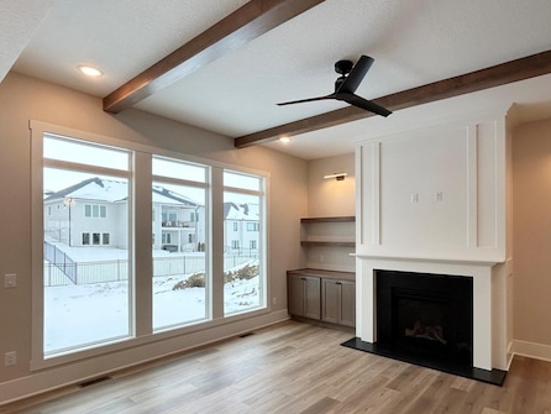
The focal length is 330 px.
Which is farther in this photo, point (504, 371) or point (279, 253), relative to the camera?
point (279, 253)

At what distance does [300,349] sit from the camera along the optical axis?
165 inches

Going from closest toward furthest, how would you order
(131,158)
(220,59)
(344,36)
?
(344,36) < (220,59) < (131,158)

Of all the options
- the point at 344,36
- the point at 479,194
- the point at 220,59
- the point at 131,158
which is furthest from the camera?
the point at 131,158

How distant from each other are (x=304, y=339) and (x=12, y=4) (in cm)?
435

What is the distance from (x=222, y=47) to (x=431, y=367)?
12.3 ft

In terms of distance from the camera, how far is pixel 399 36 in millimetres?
2472

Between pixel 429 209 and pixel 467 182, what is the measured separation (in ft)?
1.76

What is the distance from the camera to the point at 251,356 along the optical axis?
399cm

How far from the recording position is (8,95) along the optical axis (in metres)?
3.38

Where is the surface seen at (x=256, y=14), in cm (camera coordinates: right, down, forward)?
(-10, -116, 217)

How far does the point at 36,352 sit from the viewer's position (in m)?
3.30

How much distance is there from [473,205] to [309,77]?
230cm

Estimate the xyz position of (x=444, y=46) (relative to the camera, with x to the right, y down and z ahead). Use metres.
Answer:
(1.32, -1.23, 2.55)

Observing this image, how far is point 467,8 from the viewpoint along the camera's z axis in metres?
2.12

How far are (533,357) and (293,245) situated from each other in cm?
387

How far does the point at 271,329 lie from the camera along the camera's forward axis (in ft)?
16.9

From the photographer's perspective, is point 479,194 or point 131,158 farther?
point 131,158

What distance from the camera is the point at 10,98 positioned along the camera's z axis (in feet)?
11.1

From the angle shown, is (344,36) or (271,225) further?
(271,225)

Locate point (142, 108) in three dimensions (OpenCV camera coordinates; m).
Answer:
(-1.52, -1.12, 4.20)

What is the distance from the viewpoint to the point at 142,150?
421 centimetres

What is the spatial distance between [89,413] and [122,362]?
983 mm
